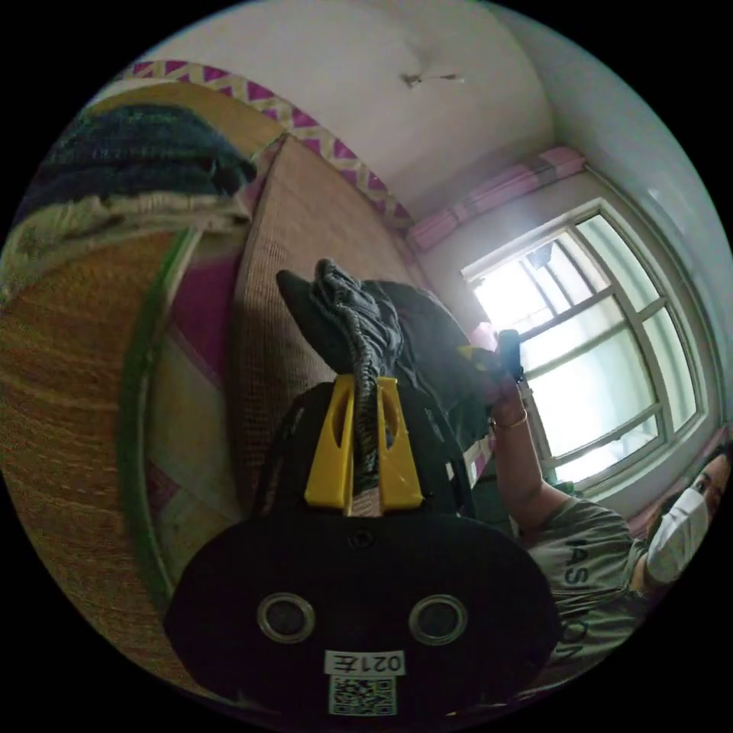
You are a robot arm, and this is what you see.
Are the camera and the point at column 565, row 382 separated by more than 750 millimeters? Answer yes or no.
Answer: Yes.
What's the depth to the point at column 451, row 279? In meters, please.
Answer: That's 1.822 meters.
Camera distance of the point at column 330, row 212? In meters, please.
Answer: Approximately 0.674 meters.
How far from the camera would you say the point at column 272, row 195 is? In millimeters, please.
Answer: Roughly 403 millimeters.
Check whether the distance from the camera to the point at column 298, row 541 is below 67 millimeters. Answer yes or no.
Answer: Yes.
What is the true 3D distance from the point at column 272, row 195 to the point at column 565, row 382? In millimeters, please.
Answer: approx 2066 millimeters
